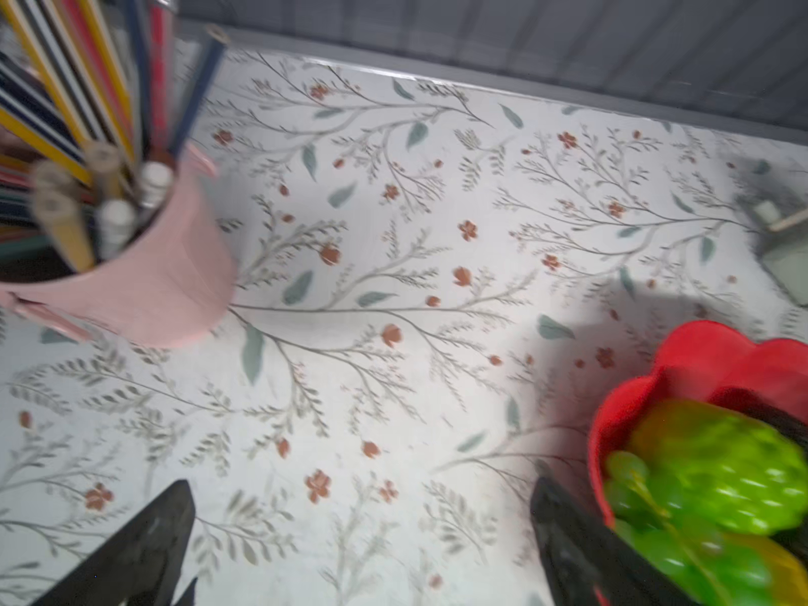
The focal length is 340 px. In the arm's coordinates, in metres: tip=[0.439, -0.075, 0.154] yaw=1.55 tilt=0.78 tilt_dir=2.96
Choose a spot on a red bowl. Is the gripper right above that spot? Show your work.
Red bowl: at (728, 371)
Spot straight below the gripper: (325, 453)
Error right in the picture ~ 0.284 m
Error up in the picture ~ 0.048 m
Picture right, in the arm's axes = (cos(yaw), sin(yaw)) = (cos(1.55), sin(1.55)) = (0.021, 1.000)
Picture up, in the arm's axes = (-sin(yaw), cos(yaw)) = (-1.000, 0.021)
Move = error right * picture right + error up * picture up = 0.284 * (0.021, 1.000) + 0.048 * (-1.000, 0.021) = (-0.042, 0.285) m
Target = tip + move = (0.439, -0.075) + (-0.042, 0.285) = (0.397, 0.210) m
Distance to move = sqrt((-0.042)**2 + 0.285**2) = 0.288 m
Lined up (within 0.02 m)? 0.288 >= 0.02, so no
